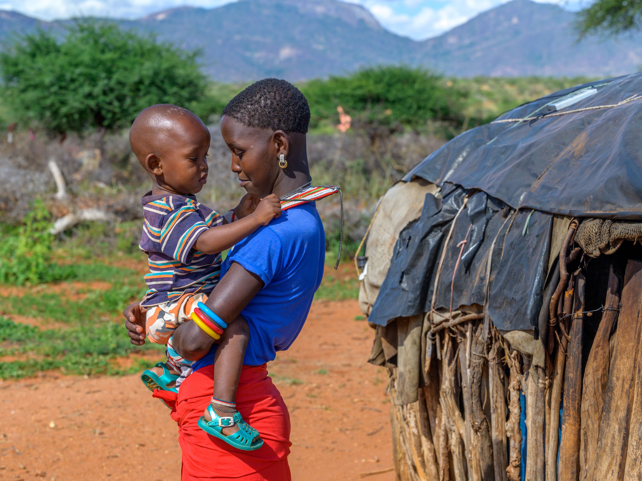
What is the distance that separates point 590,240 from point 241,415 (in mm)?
1473

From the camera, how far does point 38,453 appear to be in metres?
4.16

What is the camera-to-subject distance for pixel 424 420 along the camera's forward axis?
331cm

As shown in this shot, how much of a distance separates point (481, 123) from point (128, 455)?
17.7m

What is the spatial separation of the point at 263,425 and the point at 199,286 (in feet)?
1.60

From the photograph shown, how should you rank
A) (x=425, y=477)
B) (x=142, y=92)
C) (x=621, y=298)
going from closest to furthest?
(x=621, y=298) → (x=425, y=477) → (x=142, y=92)

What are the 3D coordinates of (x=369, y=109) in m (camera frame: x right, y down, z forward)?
(1.50, -4.04, 16.98)

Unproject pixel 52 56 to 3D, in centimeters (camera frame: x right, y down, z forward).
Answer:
(-759, -523, 1567)

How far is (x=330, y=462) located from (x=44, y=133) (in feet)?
49.5

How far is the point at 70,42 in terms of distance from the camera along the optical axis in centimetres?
1636

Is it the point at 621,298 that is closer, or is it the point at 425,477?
the point at 621,298

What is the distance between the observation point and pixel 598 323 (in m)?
2.51

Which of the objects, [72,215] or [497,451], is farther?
[72,215]

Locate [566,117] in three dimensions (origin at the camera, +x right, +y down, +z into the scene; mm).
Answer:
(1263, -634, 2839)

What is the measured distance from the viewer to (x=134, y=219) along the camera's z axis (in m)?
10.8

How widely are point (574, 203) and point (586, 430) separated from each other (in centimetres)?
97

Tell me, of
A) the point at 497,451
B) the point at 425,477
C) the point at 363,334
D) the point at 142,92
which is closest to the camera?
the point at 497,451

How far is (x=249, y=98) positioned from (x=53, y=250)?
9576 millimetres

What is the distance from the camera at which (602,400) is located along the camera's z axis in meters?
2.30

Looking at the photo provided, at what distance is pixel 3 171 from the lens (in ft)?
34.7

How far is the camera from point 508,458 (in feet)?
9.25

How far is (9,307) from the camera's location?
24.1 feet

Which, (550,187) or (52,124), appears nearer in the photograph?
(550,187)
